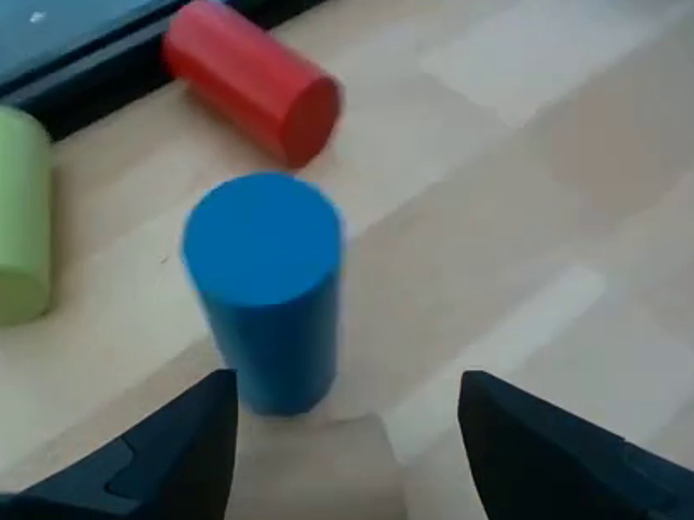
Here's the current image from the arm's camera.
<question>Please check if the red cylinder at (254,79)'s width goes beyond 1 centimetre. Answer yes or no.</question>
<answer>yes</answer>
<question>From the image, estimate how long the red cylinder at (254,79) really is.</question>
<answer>6.6 centimetres, roughly.</answer>
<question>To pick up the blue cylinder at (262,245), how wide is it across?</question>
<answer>About 2.7 centimetres across.</answer>
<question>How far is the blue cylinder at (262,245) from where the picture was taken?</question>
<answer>Roughly 9.8 centimetres.</answer>
